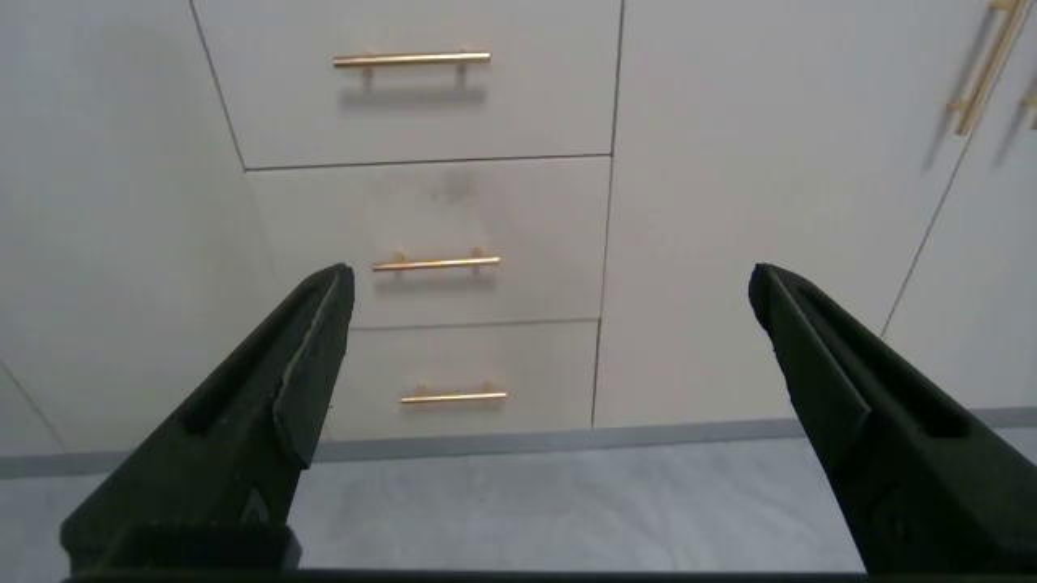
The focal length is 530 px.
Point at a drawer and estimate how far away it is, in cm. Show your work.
Pixel: (516, 106)
Edge pixels: (221, 84), (614, 84)
Size in the image = 614 − 221 = 393 px
Physical size ≈ 41.3 cm
Distance = focal length × physical size ÷ size in the image = 530 × 41.3 ÷ 393 = 55.7 cm
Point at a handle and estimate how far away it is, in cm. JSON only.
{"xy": [969, 106], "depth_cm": 58.7}
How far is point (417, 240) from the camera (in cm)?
66.4
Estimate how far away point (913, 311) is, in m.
0.775
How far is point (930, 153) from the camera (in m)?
0.626
